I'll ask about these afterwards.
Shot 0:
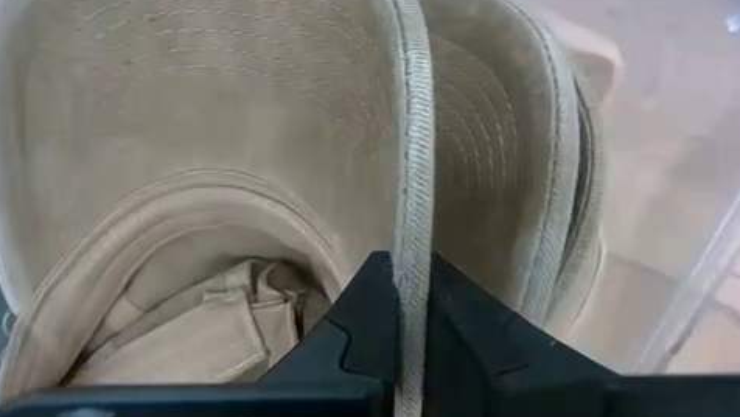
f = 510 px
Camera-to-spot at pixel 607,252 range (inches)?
7.9

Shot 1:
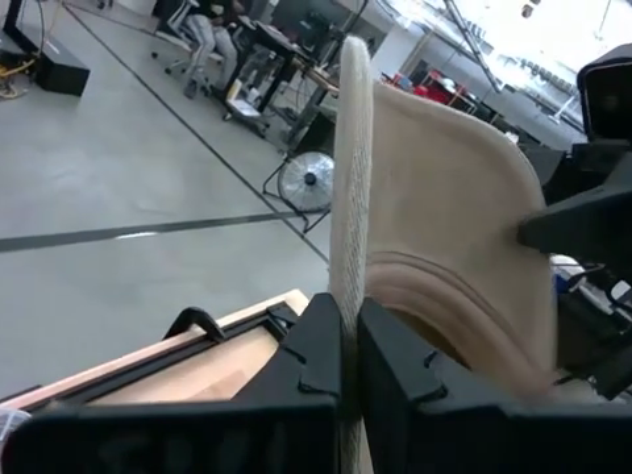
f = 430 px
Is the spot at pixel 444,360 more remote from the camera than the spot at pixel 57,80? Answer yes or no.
no

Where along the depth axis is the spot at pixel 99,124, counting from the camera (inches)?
110.8

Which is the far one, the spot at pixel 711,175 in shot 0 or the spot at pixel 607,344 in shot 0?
spot at pixel 607,344 in shot 0

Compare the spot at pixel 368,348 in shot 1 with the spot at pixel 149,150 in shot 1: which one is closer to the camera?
spot at pixel 368,348 in shot 1

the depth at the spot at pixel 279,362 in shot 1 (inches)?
2.7

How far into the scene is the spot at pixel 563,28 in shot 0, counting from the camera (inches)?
7.5

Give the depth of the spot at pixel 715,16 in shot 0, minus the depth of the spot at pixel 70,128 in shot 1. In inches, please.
-94.2

